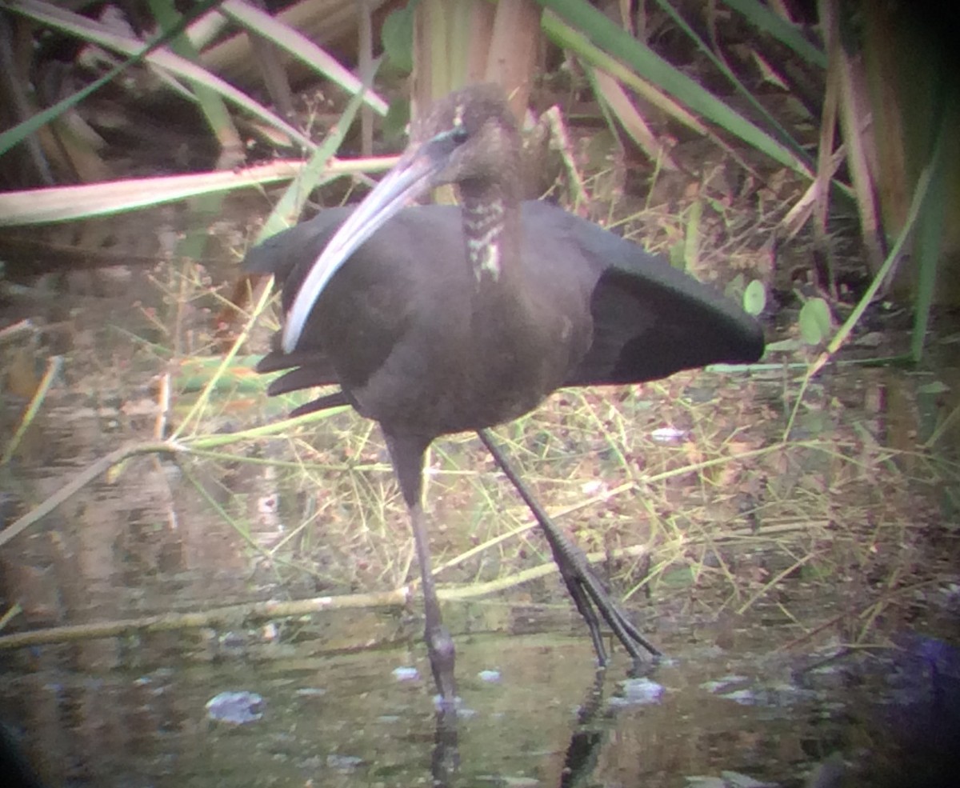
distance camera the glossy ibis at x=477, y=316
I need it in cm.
96.3 centimeters
